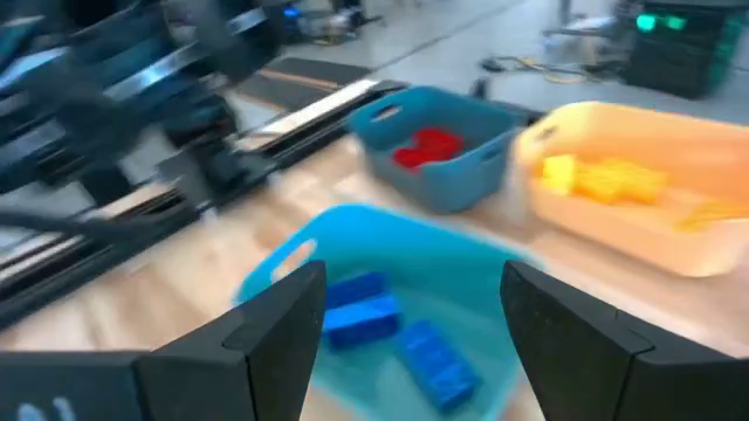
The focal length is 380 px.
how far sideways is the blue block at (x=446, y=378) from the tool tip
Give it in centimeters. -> right by 3.7 cm
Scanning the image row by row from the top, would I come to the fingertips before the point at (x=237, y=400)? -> yes
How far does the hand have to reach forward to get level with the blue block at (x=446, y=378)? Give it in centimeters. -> about 11.3 cm
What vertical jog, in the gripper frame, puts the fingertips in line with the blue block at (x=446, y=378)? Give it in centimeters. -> down by 14.7 cm
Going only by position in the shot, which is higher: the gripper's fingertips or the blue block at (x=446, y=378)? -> the gripper's fingertips
